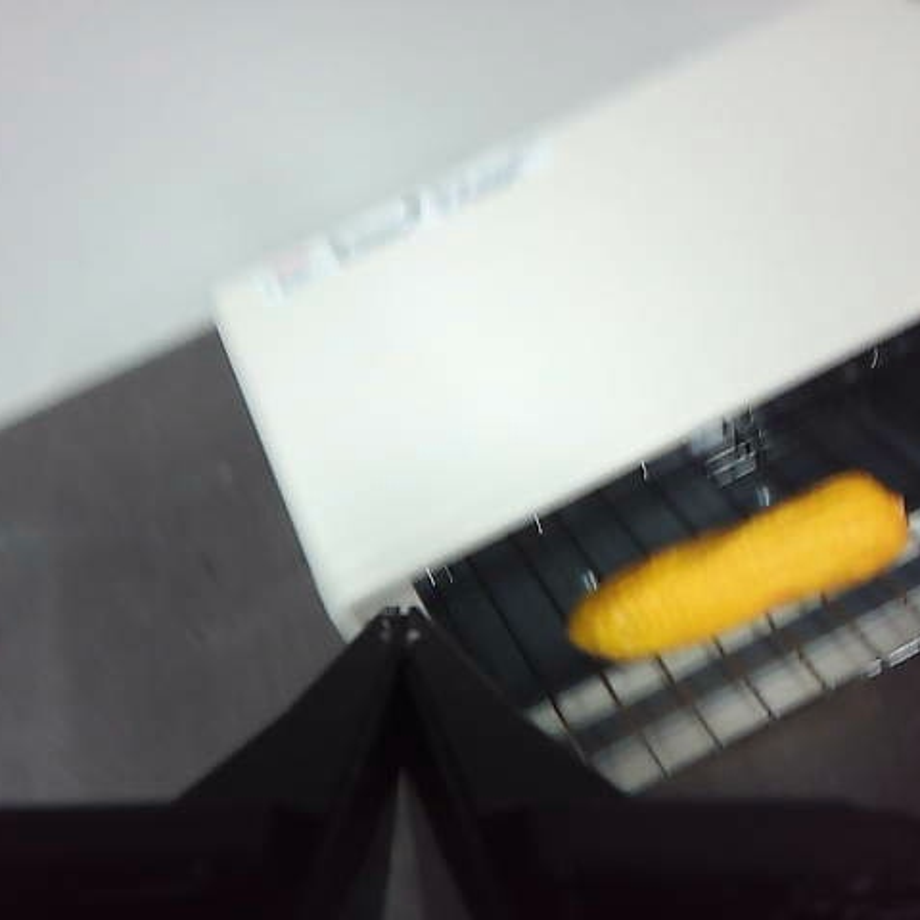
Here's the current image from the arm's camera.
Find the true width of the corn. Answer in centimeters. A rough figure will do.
4
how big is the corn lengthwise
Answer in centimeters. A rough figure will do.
14
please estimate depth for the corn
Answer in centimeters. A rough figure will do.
35
